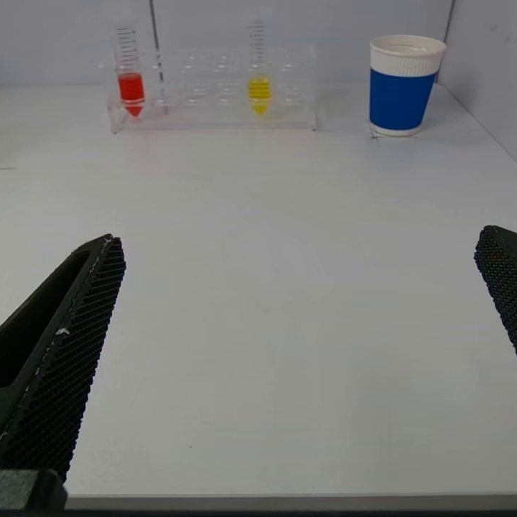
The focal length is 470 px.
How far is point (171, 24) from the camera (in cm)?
62.7
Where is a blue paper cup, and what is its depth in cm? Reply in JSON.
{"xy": [406, 56], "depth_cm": 45.5}
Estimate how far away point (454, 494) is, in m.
0.208
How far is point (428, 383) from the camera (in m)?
0.256
